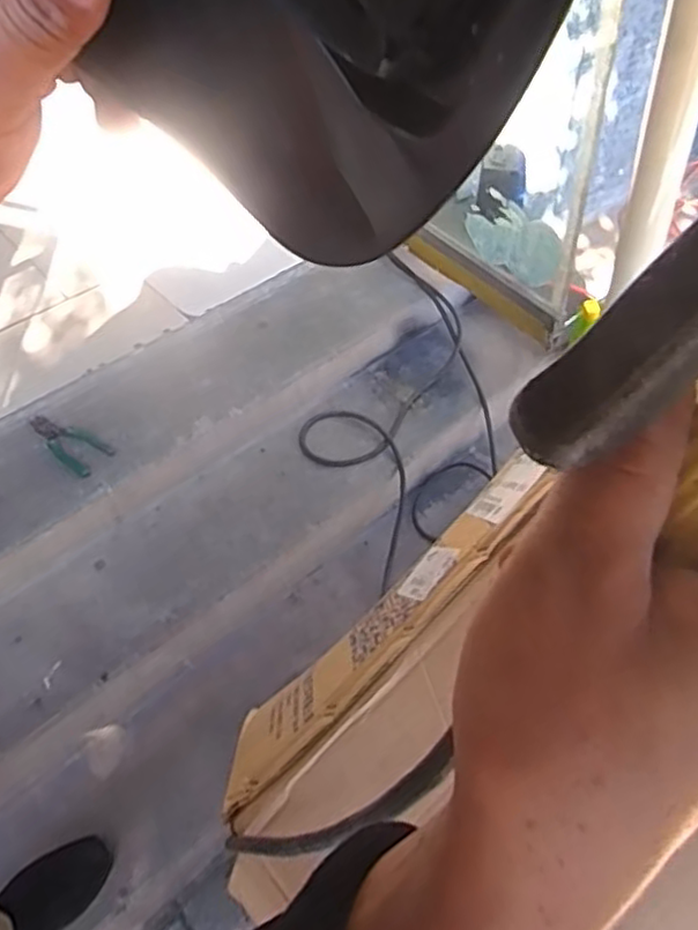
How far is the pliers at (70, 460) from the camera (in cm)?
138.8
